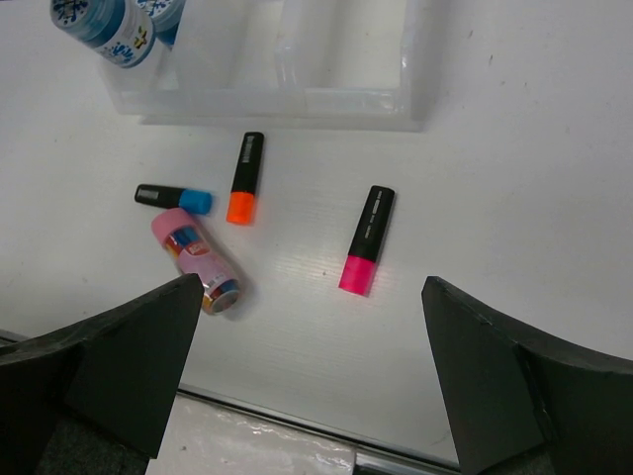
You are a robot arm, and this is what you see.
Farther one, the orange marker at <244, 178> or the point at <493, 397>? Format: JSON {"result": "orange marker at <244, 178>"}
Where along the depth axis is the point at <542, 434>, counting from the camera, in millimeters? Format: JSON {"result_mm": 67}
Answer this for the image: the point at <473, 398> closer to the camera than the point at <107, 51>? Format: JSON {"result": true}
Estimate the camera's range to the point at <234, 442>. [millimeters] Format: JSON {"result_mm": 369}
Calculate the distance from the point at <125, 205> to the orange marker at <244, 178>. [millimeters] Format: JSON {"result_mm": 176}
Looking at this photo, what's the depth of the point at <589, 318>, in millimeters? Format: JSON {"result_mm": 307}
